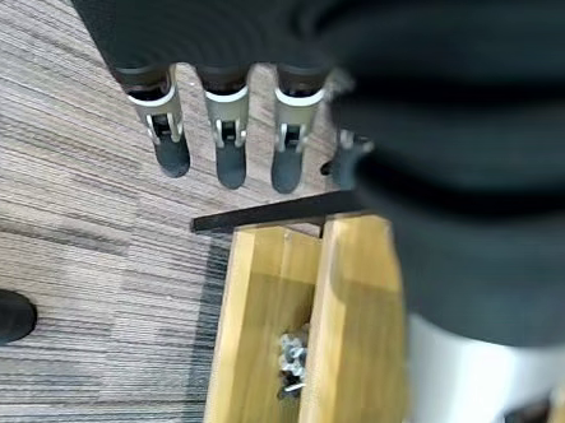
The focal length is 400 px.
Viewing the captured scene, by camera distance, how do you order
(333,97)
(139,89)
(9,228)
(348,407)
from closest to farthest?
(333,97), (139,89), (348,407), (9,228)

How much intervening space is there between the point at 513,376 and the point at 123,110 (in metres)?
0.586

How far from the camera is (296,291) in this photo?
0.581m

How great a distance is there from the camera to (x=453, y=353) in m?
0.065

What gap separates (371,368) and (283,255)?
222 mm

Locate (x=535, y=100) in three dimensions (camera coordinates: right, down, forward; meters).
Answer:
(0.028, -0.012, 0.044)

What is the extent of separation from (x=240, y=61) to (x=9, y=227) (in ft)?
1.662

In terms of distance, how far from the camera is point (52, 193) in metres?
0.507

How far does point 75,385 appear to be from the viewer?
499 mm

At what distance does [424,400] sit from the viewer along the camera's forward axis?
2.99 inches

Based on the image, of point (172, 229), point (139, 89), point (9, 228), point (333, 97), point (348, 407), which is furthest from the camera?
point (172, 229)

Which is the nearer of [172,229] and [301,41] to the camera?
[301,41]

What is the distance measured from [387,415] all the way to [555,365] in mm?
405

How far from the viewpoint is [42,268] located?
19.39 inches

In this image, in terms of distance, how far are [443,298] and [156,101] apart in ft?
0.357

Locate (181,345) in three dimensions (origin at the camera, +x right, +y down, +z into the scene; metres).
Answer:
(-0.150, 0.202, 0.579)

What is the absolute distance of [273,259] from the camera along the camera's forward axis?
1.846 feet

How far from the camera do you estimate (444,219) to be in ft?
0.176

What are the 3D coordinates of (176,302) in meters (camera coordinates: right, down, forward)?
(-0.156, 0.136, 0.579)

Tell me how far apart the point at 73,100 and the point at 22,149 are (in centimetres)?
9.0

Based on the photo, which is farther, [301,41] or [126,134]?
[126,134]

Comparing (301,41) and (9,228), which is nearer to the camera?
(301,41)

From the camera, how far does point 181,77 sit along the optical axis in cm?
61.4
